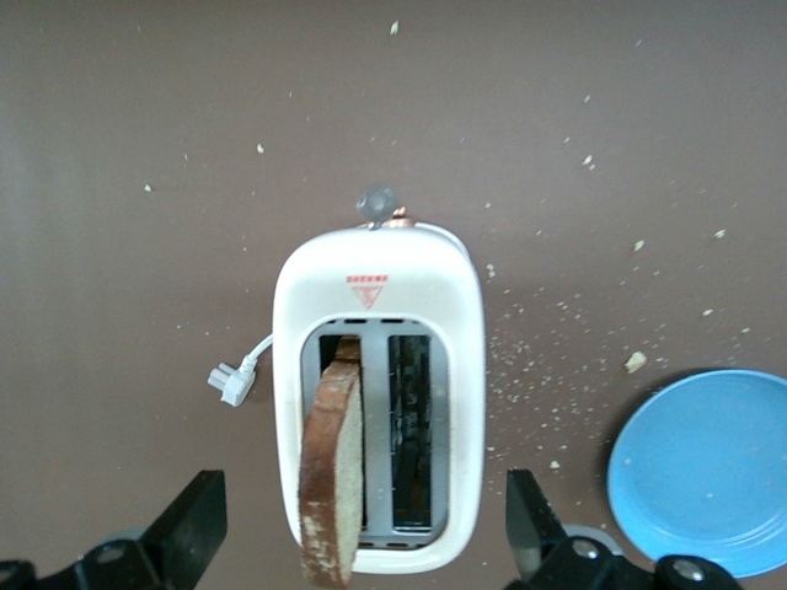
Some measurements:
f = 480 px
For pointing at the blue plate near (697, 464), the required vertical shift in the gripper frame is down.
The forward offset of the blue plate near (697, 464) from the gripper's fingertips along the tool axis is 26 centimetres.
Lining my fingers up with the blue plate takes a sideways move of 29 centimetres right.
